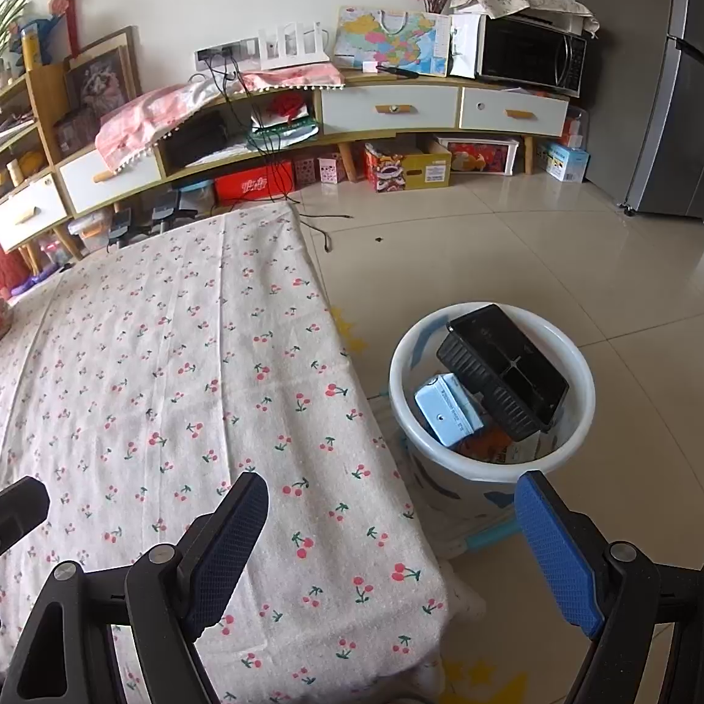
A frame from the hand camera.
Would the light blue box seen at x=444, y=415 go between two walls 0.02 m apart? No
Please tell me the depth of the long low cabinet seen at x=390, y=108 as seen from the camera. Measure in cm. 100.0 cm
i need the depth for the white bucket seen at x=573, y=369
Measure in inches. 13.1 in
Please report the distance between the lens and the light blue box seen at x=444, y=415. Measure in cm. 28.1 cm
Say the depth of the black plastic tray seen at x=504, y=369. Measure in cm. 29.1 cm
